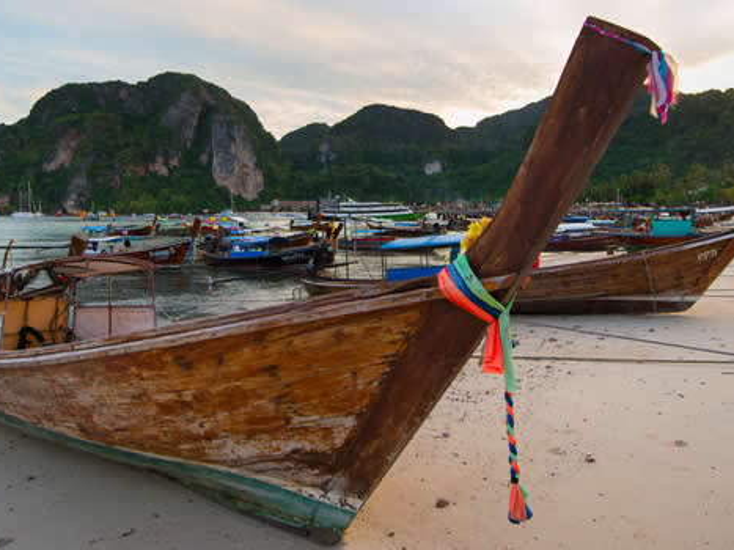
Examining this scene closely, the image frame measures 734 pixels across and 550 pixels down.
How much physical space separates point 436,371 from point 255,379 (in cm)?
97

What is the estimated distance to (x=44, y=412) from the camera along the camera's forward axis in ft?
12.3

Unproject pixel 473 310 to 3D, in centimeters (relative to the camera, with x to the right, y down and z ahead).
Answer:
(45, 16, 234)

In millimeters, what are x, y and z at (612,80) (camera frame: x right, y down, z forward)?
(872, -709, 2004)

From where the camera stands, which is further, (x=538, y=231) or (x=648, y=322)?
(x=648, y=322)

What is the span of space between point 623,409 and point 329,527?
11.2 feet

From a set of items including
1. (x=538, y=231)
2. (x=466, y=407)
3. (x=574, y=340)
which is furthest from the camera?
(x=574, y=340)

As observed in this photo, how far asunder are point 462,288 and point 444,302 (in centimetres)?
15

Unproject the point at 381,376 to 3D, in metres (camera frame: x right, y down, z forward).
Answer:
(0.05, 0.53, 2.64)

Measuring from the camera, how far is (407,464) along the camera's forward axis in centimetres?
405

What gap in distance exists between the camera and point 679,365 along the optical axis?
6.59m

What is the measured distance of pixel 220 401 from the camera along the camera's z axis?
2.82 meters

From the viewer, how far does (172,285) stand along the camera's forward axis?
19942 millimetres

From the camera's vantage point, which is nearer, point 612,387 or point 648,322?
point 612,387

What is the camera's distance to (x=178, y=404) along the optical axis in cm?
293

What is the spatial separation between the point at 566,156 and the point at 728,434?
12.2ft

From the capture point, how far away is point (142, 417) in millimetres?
3109

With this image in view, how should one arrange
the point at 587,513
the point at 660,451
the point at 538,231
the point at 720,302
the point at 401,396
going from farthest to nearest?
the point at 720,302 → the point at 660,451 → the point at 587,513 → the point at 401,396 → the point at 538,231

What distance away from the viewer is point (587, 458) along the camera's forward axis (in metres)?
4.22

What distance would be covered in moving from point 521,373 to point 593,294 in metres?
4.12

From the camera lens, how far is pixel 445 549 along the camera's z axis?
3082 mm

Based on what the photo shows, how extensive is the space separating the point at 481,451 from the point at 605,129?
306 centimetres

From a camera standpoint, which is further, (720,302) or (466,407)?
(720,302)
